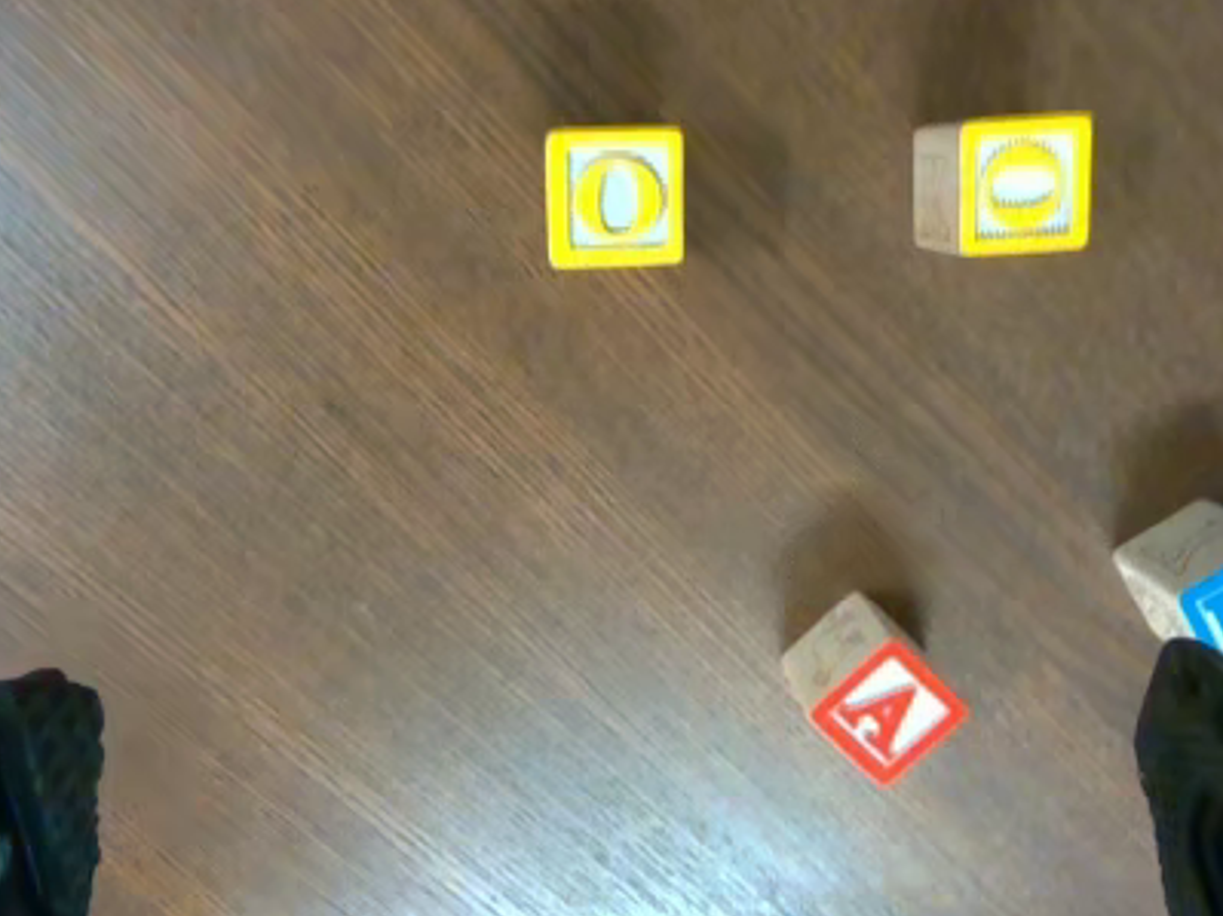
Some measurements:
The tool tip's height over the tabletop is 16.9 centimetres.
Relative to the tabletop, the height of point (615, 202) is 3.0 centimetres.
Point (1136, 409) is 0.0 centimetres above the tabletop.
